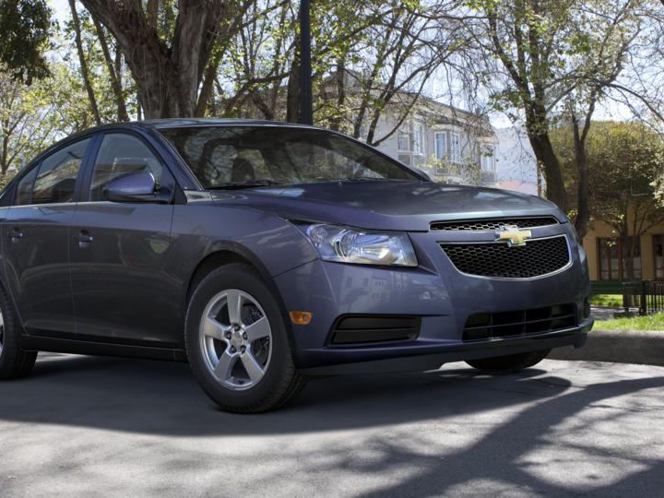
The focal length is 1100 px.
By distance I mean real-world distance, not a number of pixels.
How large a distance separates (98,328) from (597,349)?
3.71m

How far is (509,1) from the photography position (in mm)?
21958

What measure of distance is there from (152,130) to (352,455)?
280 cm

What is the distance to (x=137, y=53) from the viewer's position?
15156 millimetres

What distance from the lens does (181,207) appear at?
20.3ft

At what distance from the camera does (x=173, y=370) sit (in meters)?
8.05

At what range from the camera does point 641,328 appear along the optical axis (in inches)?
345

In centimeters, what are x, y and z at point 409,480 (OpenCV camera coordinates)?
(30, 90, 424)

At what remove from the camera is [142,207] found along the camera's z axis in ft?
21.2

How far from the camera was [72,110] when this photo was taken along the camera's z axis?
117 ft

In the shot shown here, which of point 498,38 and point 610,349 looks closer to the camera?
point 610,349

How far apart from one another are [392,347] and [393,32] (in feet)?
57.9

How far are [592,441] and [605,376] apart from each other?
2278 mm

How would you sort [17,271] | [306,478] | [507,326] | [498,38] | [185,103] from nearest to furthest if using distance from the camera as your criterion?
[306,478] < [507,326] < [17,271] < [185,103] < [498,38]

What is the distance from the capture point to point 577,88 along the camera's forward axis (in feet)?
84.1

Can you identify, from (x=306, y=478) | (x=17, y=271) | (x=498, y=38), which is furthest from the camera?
(x=498, y=38)

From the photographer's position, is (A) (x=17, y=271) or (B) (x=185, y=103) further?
(B) (x=185, y=103)

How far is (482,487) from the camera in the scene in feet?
13.5

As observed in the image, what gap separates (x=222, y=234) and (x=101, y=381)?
231cm

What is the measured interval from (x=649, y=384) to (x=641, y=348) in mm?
1253

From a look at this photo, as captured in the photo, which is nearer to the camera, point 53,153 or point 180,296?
point 180,296

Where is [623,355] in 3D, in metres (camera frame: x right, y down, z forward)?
(2.12, 0.77, 8.01)

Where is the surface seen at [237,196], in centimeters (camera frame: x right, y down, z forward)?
(-51, -28, 595)
